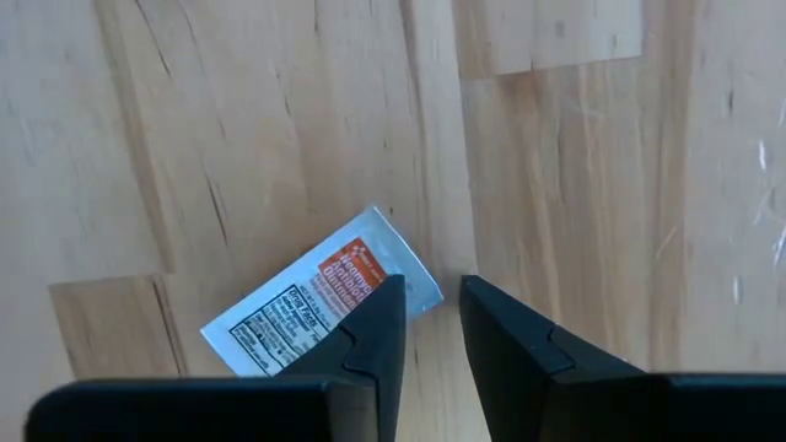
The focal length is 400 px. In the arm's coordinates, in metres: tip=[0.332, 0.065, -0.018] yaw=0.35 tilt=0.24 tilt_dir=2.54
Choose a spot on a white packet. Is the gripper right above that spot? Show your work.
White packet: at (263, 333)
Spot straight below the gripper: (437, 290)
Error right in the image: about -0.046 m
Error up in the image: about -0.011 m
Image right, in the arm's axes = (cos(yaw), sin(yaw)) = (cos(0.35), sin(0.35)) = (0.939, 0.343)
Image up, in the arm's axes = (-sin(yaw), cos(yaw)) = (-0.343, 0.939)
Move = error right * image right + error up * image up = -0.046 * (0.939, 0.343) + (-0.011) * (-0.343, 0.939) = (-0.039, -0.026) m
New position = tip + move = (0.332, 0.065) + (-0.039, -0.026) = (0.293, 0.039) m
Distance to move = sqrt((-0.039)^2 + (-0.026)^2) = 0.047 m
Lined up (within 0.02 m)? 0.047 >= 0.02, so no
